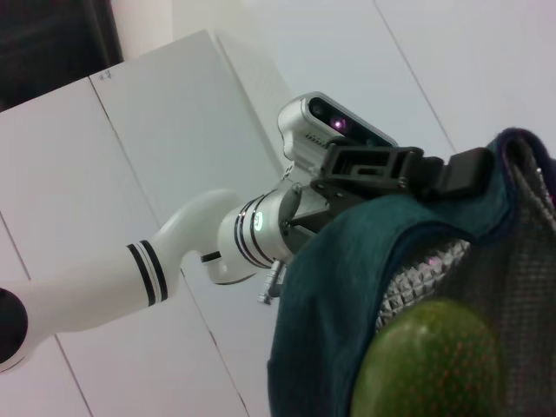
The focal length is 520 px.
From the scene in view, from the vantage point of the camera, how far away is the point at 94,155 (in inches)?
60.03

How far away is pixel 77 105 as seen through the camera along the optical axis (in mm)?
1542

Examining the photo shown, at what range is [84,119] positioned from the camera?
5.043 feet

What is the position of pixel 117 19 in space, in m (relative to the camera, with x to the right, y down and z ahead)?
(-1.020, -1.176, 3.260)

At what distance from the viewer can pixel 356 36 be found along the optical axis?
2.548 feet

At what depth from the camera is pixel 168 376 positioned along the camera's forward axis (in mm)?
1459

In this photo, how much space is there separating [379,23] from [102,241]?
3.496 ft

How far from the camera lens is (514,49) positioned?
0.53 meters

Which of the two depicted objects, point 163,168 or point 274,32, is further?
point 163,168

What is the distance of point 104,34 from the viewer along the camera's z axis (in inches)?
148.96

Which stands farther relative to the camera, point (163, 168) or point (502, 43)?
point (163, 168)

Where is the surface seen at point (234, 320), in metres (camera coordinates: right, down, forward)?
(-0.140, 0.308, 1.483)

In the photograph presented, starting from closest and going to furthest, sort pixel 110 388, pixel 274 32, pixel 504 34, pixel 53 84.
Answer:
1. pixel 504 34
2. pixel 274 32
3. pixel 110 388
4. pixel 53 84

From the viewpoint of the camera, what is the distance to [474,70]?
1.955ft

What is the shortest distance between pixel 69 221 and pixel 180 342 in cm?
46.5

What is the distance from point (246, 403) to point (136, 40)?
2.18m

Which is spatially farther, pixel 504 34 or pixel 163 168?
pixel 163 168

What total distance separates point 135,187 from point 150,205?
68mm

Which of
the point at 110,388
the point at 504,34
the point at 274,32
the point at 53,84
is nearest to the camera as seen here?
the point at 504,34

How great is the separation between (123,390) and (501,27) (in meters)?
1.31

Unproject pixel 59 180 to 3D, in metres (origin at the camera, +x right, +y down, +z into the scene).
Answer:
(-0.639, -0.087, 1.510)

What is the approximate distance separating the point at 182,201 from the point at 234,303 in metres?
0.33

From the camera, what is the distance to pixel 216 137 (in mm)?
1543
